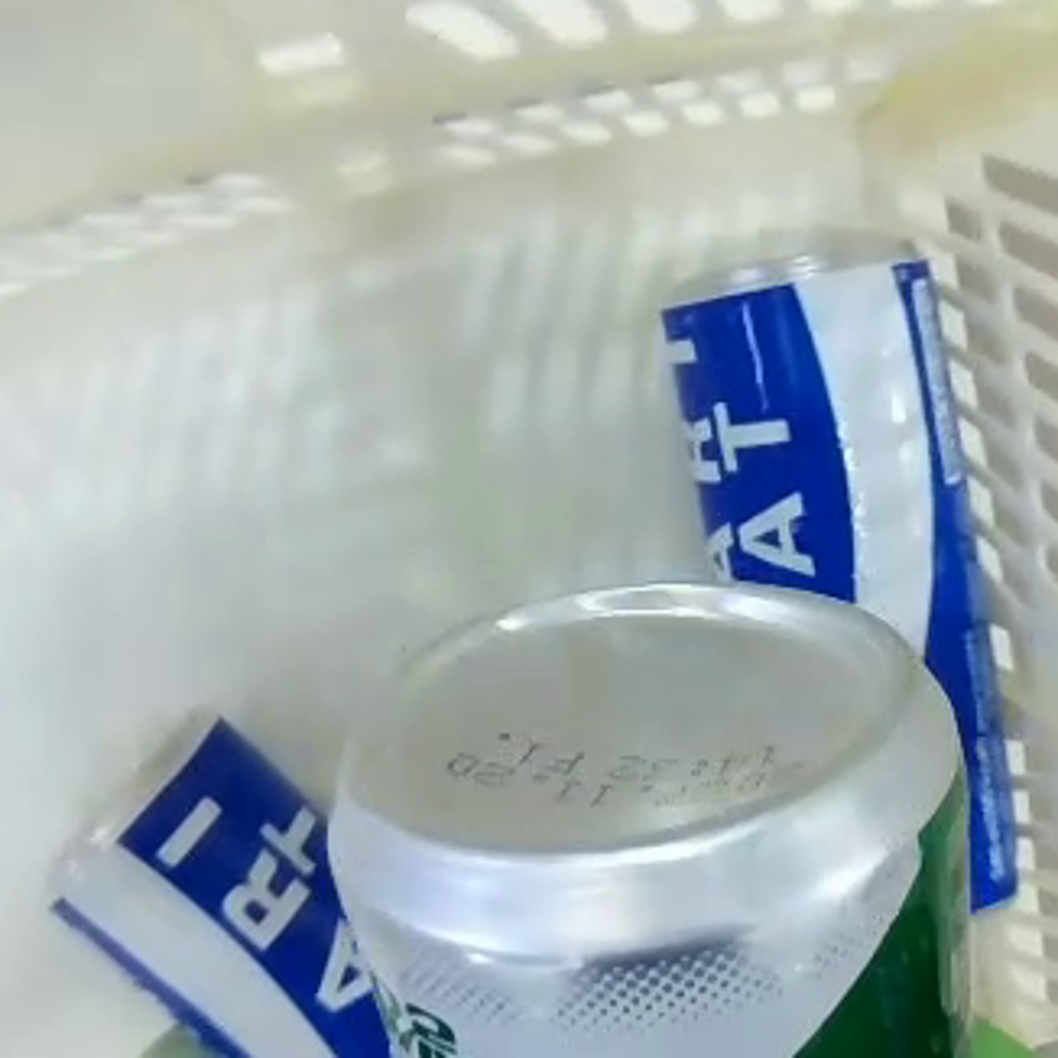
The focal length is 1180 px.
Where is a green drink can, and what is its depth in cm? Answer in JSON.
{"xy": [666, 962], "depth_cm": 8.1}
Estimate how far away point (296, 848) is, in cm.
21.5
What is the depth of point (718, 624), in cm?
10.6
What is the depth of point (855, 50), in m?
0.169
